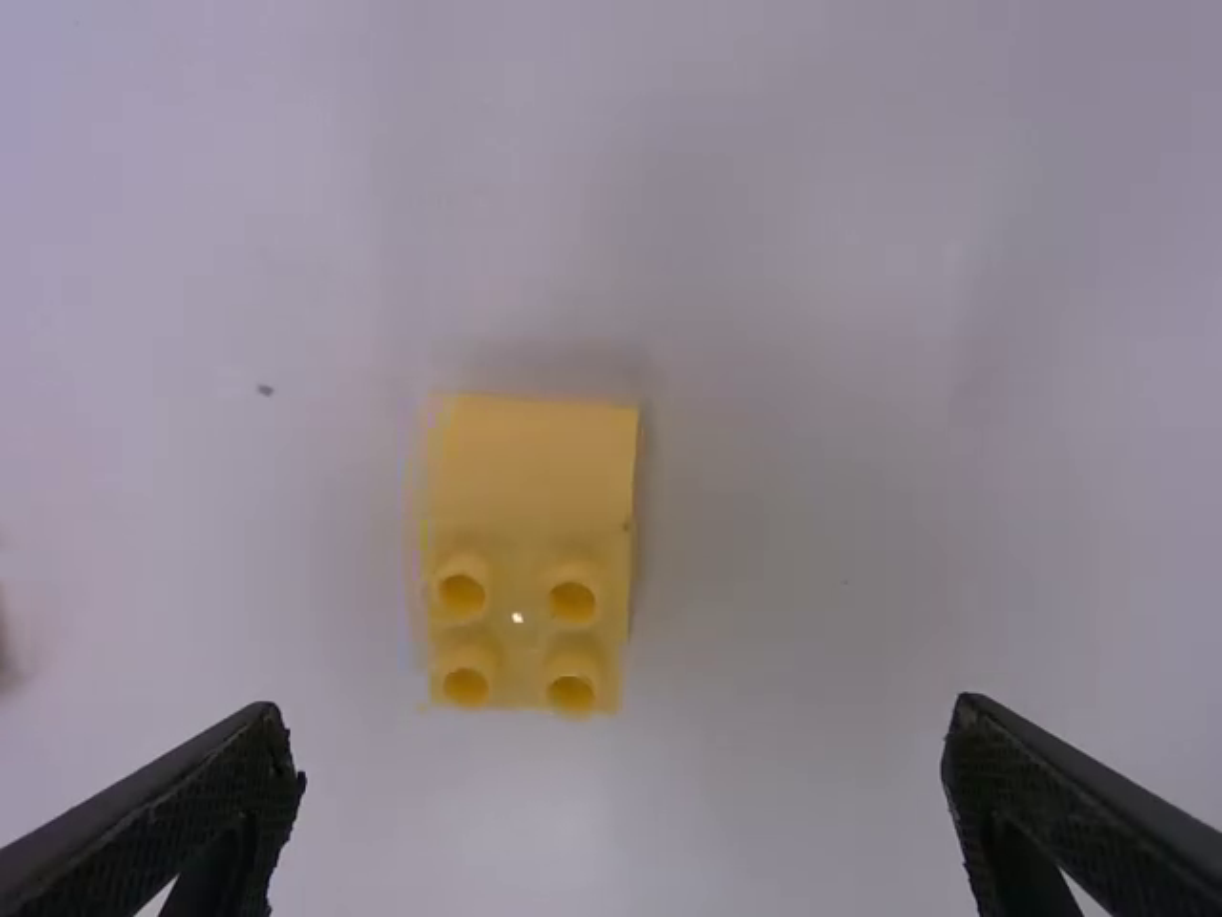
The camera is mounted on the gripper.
object width the block ... 32 millimeters
the block tip-to-tip length ... 48 millimeters
